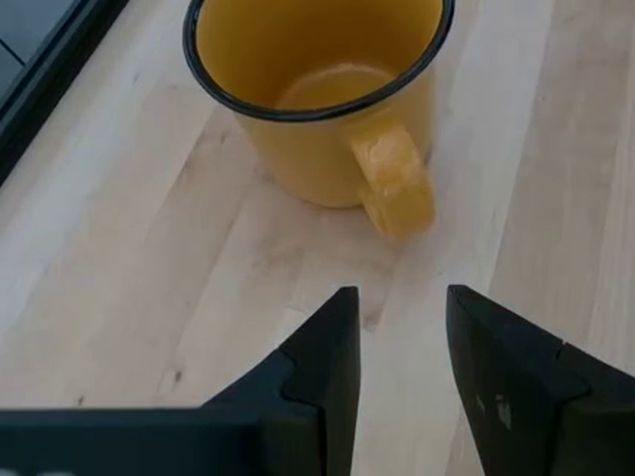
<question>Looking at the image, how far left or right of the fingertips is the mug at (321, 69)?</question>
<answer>31 millimetres to the left</answer>
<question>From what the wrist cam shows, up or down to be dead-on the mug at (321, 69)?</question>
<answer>up</answer>
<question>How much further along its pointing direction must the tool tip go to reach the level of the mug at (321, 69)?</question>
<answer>201 millimetres</answer>
